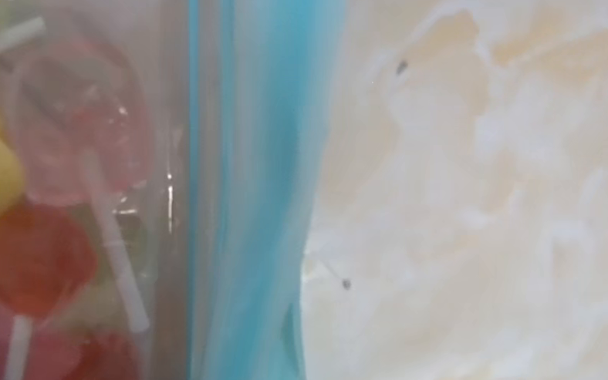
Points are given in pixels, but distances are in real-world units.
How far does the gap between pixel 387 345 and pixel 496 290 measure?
2.5 centimetres

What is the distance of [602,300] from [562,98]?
47 mm

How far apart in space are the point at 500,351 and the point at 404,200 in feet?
0.14

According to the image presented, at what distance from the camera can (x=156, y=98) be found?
3.02 inches

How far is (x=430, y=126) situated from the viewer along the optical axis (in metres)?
0.10

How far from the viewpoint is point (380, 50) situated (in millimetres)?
92

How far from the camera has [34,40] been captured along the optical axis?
67mm

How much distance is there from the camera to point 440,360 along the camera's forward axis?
119mm

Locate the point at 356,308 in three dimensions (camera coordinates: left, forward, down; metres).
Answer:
(-0.009, 0.106, 0.022)

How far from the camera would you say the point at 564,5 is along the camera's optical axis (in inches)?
4.13

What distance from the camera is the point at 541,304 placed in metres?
0.12

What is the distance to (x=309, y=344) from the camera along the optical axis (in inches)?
4.10

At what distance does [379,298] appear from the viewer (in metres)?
0.11

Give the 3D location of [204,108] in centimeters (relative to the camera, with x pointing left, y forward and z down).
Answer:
(1.6, 8.1, -1.2)

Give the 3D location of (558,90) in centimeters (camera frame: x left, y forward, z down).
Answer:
(-4.5, 11.0, -1.7)
